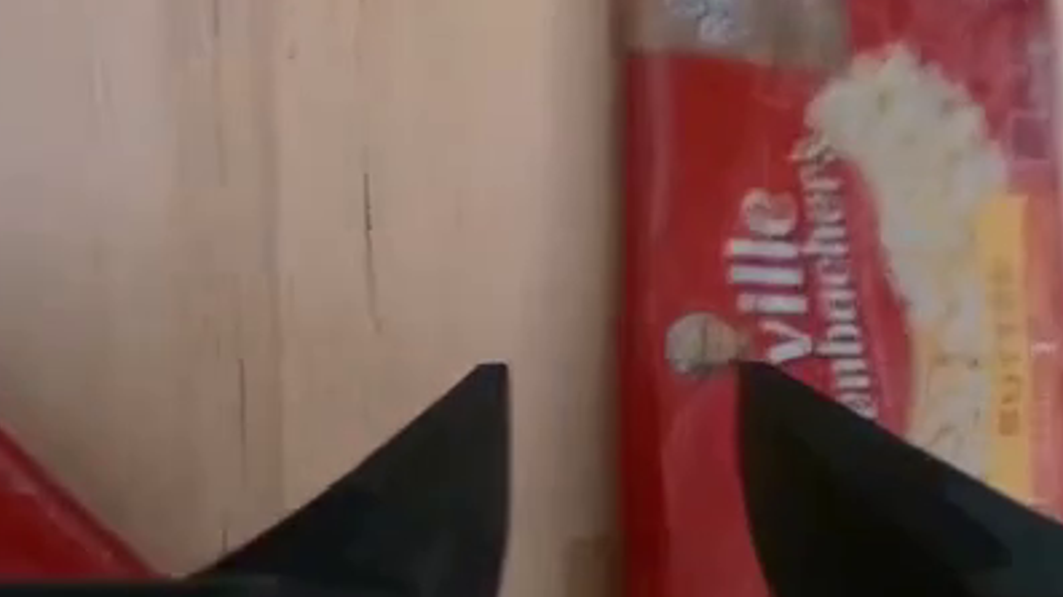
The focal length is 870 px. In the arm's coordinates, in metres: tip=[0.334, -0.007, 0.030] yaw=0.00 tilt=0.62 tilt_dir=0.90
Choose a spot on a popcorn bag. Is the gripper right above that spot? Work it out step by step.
Popcorn bag: pixel (844, 242)
Spot straight below the gripper: (518, 380)
Error right in the picture ≈ 0.062 m
Error up in the picture ≈ 0.025 m
Picture right, in the arm's axes = (cos(yaw), sin(yaw)) = (cos(0.00), sin(0.00)) = (1.000, 0.000)
Picture up, in the arm's axes = (-sin(yaw), cos(yaw)) = (0.000, 1.000)
Move = error right × picture right + error up × picture up = 0.062 × (1.000, 0.000) + 0.025 × (0.000, 1.000) = (0.062, 0.025) m
New position = tip + move = (0.334, -0.007) + (0.062, 0.025) = (0.396, 0.018) m
Length of the move = √(0.062² + 0.025²) = 0.067 m
Lined up (within 0.02 m)? 0.067 ≥ 0.02, so no
